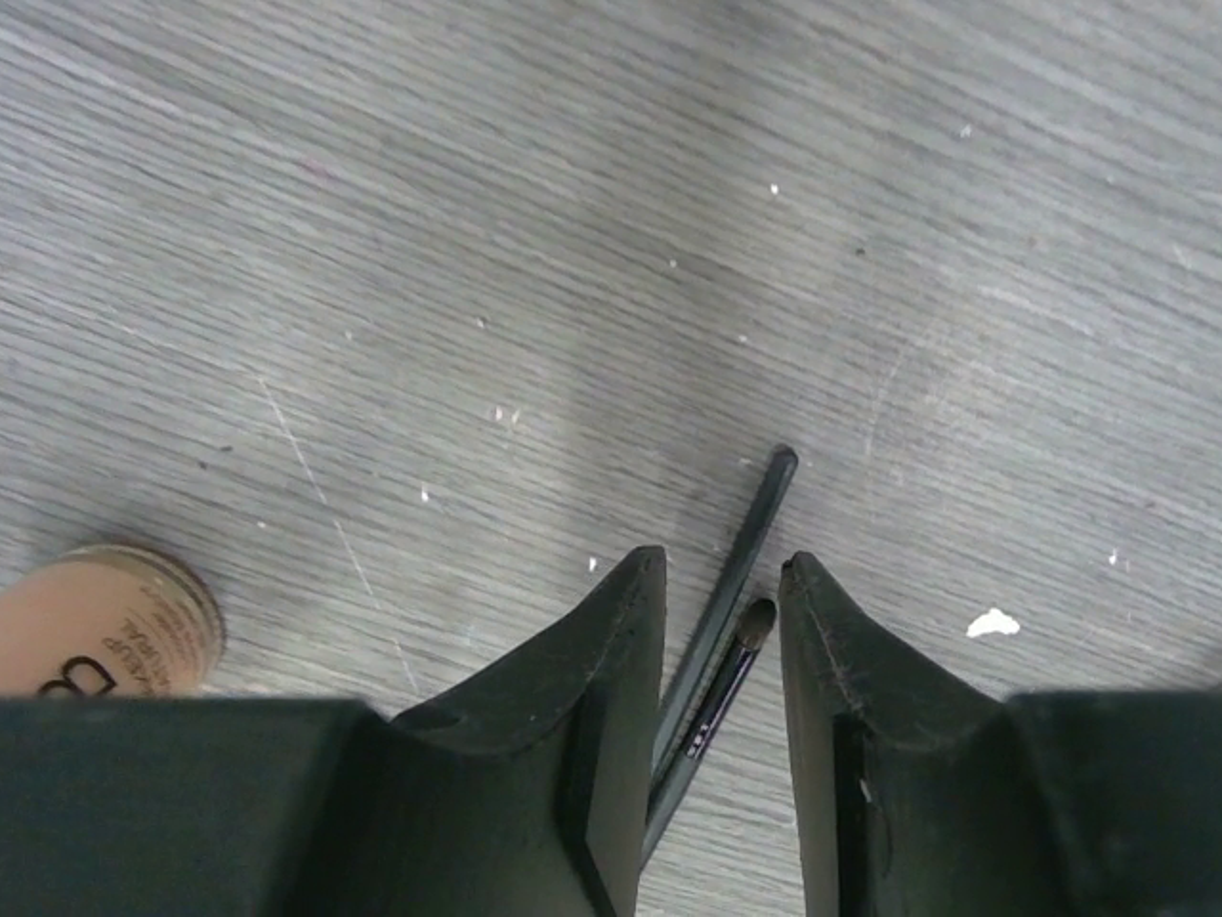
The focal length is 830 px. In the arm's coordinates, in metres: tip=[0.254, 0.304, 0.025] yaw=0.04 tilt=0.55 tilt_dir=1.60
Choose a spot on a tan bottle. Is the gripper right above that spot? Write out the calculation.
Tan bottle: pixel (100, 629)
Spot straight below the gripper: (718, 538)
Gap right in the picture ≈ -0.107 m
Gap up in the picture ≈ -0.008 m
Picture right, in the arm's axes = (cos(yaw), sin(yaw)) = (cos(0.04), sin(0.04)) = (0.999, 0.040)
Picture up, in the arm's axes = (-sin(yaw), cos(yaw)) = (-0.040, 0.999)
Move = gap right × picture right + gap up × picture up = -0.107 × (0.999, 0.040) + (-0.008) × (-0.040, 0.999) = (-0.107, -0.012) m
Target = tip + move = (0.254, 0.304) + (-0.107, -0.012) = (0.147, 0.292) m
Distance to move = √((-0.107)² + (-0.012)²) = 0.108 m
Lined up (within 0.02 m)? 0.108 ≥ 0.02, so no
